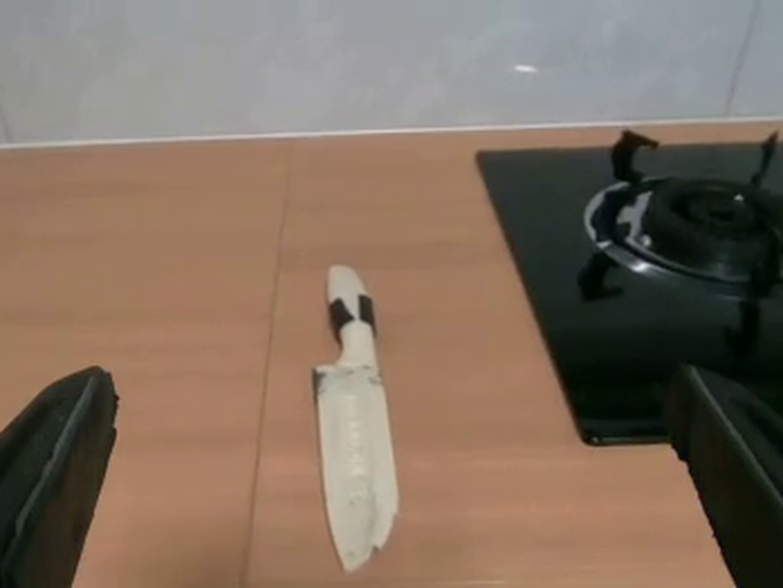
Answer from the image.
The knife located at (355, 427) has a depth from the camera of 16.1 inches.
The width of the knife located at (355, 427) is 1.6 inches.
